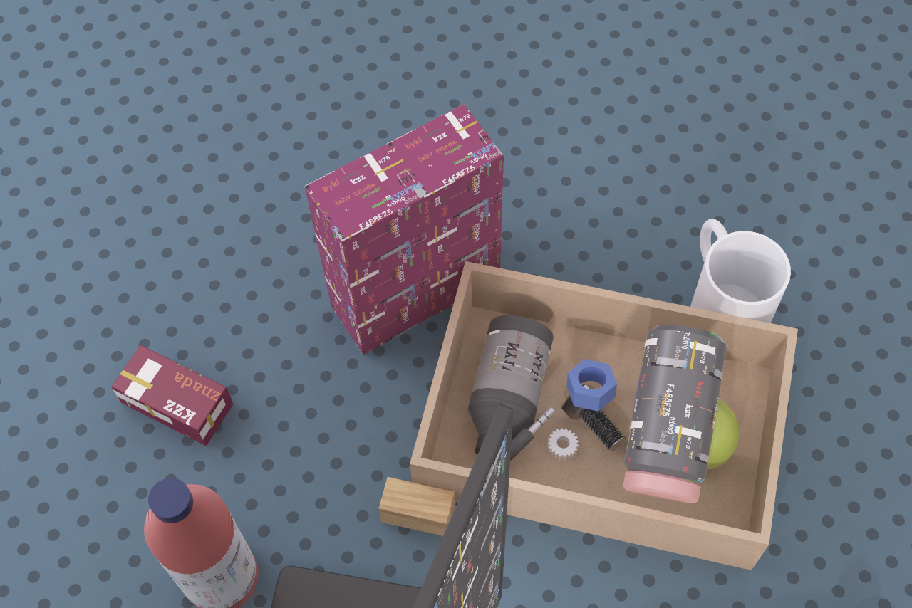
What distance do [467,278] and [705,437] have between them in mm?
260

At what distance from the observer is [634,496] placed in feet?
3.713

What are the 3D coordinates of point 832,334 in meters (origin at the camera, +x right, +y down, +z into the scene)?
(0.354, 0.029, 1.205)

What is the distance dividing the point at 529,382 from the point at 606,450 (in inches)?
3.87

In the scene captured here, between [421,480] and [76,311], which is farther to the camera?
[76,311]

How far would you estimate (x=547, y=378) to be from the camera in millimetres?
1185

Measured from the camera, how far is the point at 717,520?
1.120 metres

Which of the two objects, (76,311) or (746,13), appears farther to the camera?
(746,13)

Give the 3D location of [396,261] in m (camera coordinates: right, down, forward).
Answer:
(-0.051, -0.036, 1.092)

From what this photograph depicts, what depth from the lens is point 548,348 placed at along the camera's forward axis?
3.788 ft

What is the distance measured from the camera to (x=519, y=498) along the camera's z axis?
108.3 centimetres

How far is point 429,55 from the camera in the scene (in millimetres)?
1364

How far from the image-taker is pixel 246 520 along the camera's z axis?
113.0cm

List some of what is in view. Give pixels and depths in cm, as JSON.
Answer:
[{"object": "box", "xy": [173, 395], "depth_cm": 114.4}, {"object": "plug", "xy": [528, 433], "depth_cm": 110.3}]

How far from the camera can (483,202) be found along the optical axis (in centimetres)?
109.4

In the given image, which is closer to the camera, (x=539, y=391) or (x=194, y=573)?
(x=194, y=573)

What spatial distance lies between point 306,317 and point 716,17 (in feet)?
1.821

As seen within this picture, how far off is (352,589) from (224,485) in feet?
0.500
